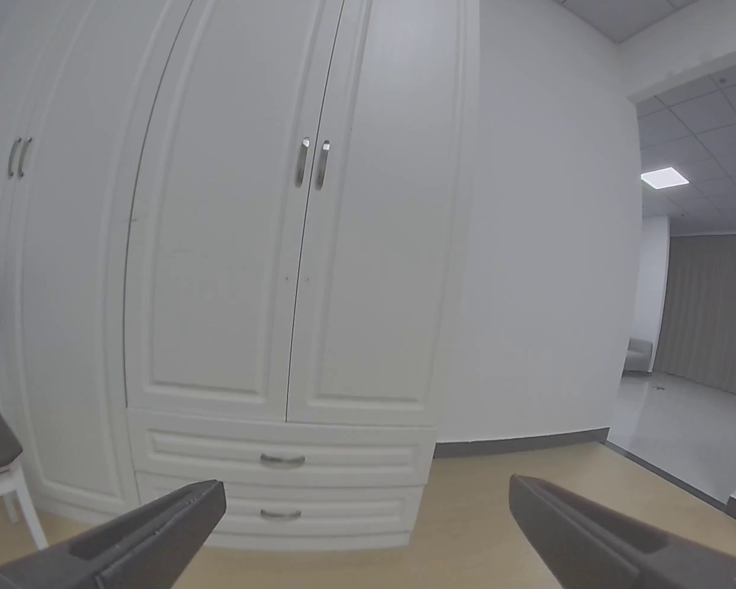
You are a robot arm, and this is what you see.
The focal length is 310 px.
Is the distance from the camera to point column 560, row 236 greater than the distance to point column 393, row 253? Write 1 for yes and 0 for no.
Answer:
1
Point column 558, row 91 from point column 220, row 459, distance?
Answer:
approximately 2289 millimetres
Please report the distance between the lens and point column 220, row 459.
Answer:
approximately 643 millimetres
